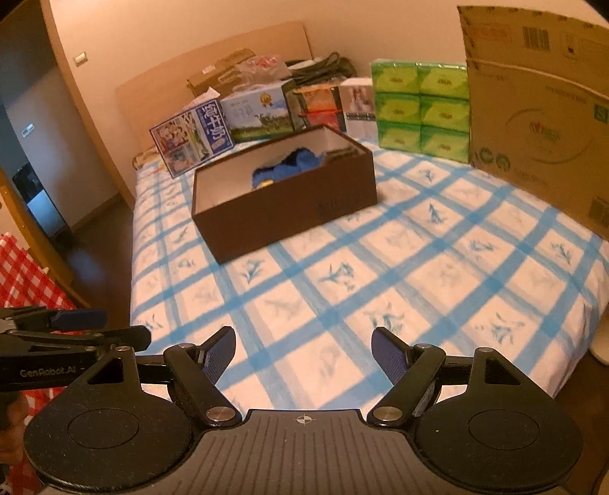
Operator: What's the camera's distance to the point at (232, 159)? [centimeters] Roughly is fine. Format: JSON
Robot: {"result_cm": 65}
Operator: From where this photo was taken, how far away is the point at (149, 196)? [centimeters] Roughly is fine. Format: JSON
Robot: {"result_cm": 93}
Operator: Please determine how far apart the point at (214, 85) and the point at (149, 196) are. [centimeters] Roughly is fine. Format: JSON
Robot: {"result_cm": 83}
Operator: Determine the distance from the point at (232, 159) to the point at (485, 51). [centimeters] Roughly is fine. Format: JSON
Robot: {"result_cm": 63}
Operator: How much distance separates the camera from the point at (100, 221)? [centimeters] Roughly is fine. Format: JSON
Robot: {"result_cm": 243}
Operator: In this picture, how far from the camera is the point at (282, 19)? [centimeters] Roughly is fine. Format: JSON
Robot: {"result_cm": 143}
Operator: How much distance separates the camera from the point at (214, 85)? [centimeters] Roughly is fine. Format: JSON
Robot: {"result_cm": 130}
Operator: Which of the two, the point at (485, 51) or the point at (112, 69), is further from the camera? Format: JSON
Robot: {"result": "point at (112, 69)"}
